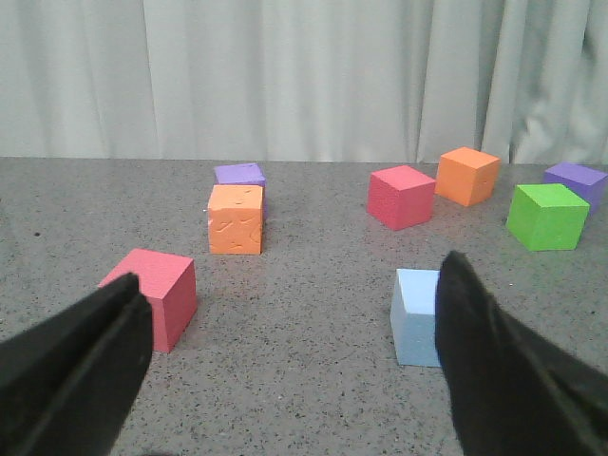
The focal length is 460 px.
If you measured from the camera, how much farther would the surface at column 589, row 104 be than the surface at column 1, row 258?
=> I'd say 0.247 m.
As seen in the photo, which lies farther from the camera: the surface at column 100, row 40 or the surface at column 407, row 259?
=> The surface at column 100, row 40, I'd say.
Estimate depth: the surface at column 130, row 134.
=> Its depth is about 0.785 m.
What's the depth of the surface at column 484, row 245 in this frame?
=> 0.577 m, roughly.
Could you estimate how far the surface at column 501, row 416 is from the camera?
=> Maybe 0.082 m.
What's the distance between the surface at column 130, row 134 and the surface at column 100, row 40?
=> About 0.150 m.
